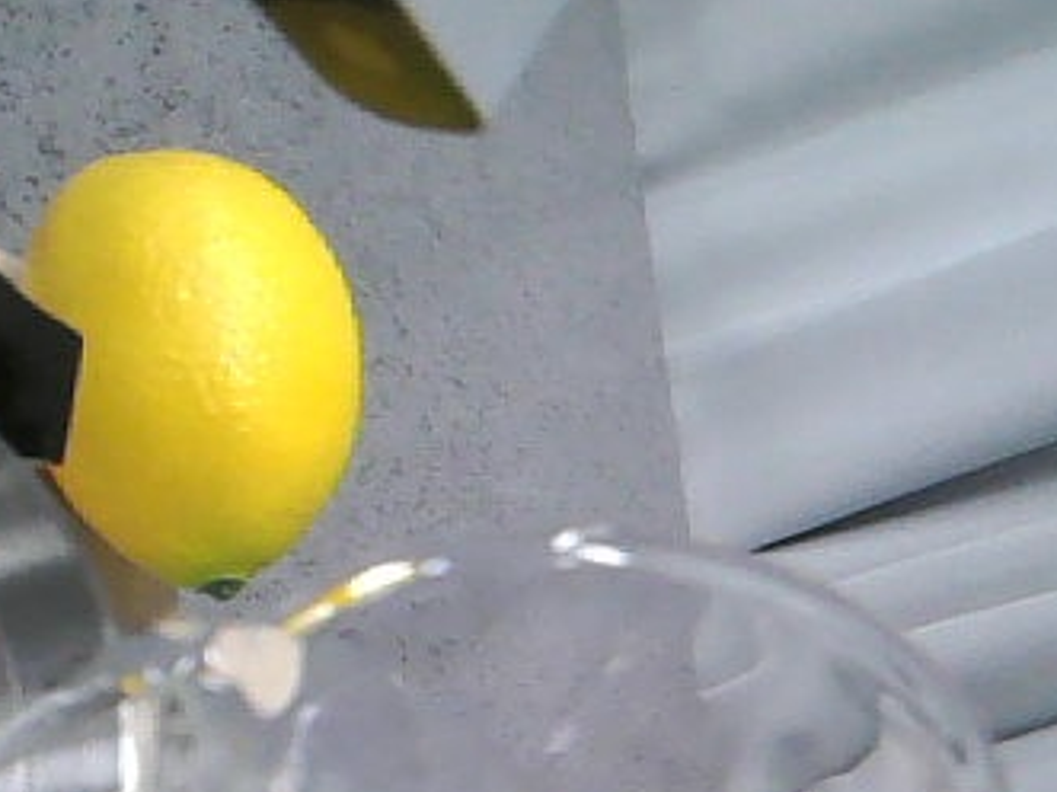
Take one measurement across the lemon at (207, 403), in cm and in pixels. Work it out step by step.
Physical size: about 8.2 cm
Opposite edges: (165, 151), (236, 576)
Size in pixels = sqrt((236 - 165)^2 + (576 - 151)^2) = 431 px
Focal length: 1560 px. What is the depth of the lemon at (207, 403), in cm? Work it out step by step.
Depth = focal length * physical size / size in pixels = 1560 * 8.2 / 431 = 29.7 cm
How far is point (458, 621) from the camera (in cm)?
11.1
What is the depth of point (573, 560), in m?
0.110
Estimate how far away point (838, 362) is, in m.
0.666
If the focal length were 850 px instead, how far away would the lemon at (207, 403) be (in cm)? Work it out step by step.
Depth = focal length * physical size / size in pixels = 850 * 8.2 / 431 = 16.2 cm
